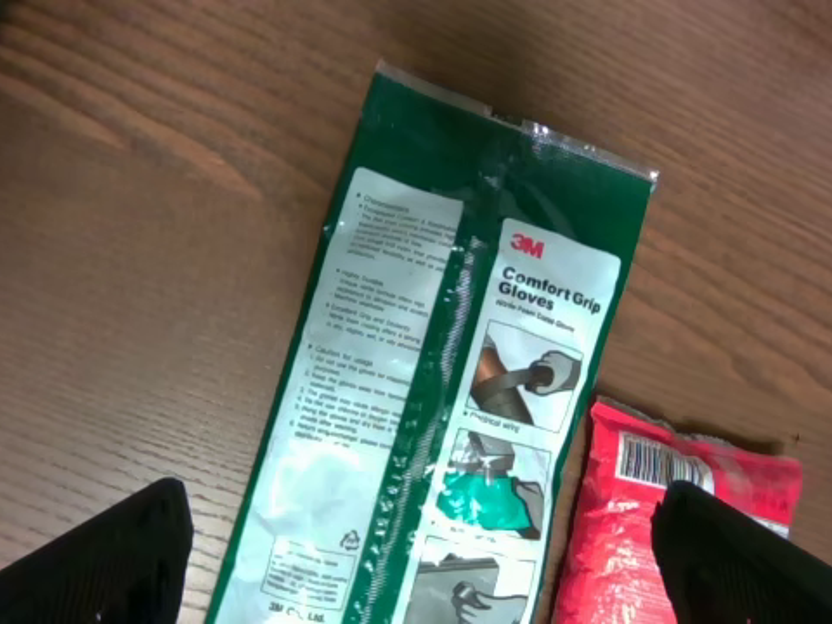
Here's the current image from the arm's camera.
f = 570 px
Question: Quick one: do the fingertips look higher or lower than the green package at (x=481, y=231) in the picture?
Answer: Lower

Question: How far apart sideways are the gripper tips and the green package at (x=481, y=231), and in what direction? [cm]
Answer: Right by 2.8cm

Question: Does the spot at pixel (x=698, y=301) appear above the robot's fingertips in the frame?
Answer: Yes

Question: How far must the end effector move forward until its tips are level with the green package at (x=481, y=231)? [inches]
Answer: 6.6in

